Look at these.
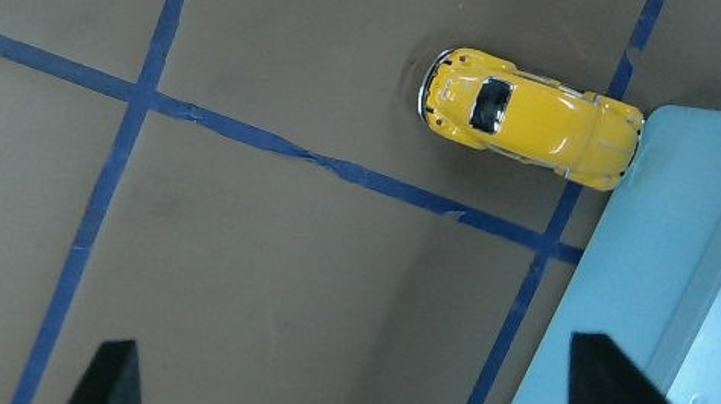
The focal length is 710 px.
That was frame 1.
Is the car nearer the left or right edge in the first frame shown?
right
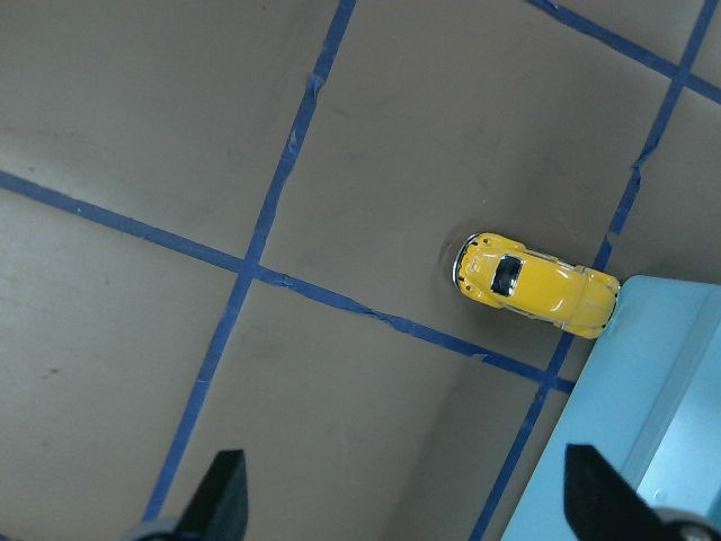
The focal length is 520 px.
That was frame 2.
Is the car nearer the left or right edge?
right
